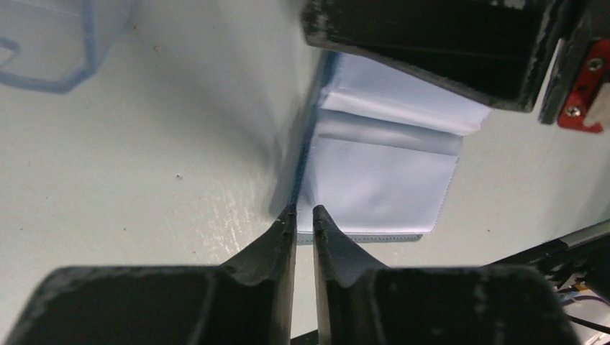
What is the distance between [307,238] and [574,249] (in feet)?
1.10

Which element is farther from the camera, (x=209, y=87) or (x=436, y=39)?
(x=209, y=87)

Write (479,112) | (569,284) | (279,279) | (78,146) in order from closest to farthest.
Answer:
(279,279) → (78,146) → (479,112) → (569,284)

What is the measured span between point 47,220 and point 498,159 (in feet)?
0.85

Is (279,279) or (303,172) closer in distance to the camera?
(279,279)

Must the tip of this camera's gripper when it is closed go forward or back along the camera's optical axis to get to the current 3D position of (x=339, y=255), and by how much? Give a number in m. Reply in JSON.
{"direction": "back", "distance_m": 0.063}

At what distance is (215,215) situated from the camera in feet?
0.52

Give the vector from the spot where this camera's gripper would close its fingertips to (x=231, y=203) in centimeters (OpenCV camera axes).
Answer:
(-3.6, -0.4, 0.7)

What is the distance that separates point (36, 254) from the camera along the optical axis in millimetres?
135

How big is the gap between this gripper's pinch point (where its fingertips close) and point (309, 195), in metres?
0.02

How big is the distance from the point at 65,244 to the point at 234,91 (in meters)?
0.10

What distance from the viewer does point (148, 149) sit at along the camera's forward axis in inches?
5.03

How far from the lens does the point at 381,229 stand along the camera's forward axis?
19.7 cm

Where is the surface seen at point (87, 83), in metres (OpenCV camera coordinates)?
(-0.077, -0.032, 0.108)

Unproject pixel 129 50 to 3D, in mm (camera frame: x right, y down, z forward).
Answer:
(-62, -43, 107)

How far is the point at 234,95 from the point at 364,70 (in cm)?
5.9

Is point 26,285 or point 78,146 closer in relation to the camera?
point 78,146

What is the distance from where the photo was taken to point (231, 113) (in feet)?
0.43

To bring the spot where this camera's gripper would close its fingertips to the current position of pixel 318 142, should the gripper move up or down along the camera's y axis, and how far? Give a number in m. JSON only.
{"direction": "up", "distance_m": 0.034}

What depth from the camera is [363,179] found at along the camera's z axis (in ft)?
0.57

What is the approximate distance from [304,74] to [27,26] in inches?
3.68

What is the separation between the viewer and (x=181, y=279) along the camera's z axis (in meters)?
0.03

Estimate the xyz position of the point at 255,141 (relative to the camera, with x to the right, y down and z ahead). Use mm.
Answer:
(-24, -14, 143)

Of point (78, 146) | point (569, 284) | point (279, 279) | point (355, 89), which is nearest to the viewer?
point (279, 279)

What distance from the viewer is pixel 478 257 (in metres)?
0.28

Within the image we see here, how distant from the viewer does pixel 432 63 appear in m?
0.08

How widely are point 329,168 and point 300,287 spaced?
99 mm
